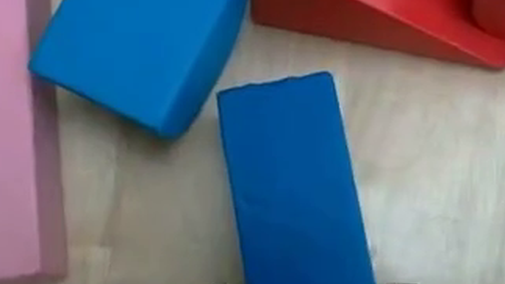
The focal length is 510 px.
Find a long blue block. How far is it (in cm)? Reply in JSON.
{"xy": [304, 252], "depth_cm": 9.6}
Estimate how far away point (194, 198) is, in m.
0.112
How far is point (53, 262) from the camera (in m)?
0.103
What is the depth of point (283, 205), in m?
0.097
